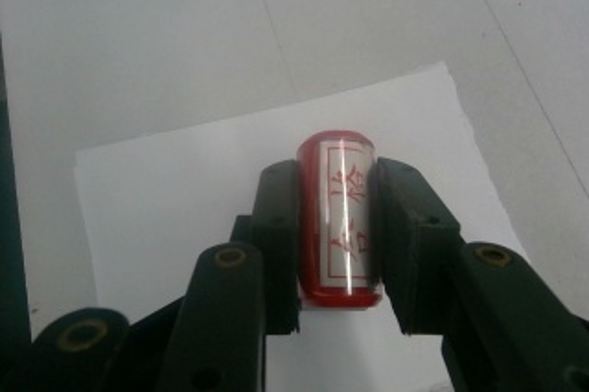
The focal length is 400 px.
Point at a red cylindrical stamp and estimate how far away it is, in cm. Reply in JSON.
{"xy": [335, 155], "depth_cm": 9.6}
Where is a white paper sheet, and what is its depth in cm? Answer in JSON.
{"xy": [168, 184], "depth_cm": 14.2}
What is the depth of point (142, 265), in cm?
13.4
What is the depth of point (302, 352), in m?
0.13
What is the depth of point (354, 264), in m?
0.09
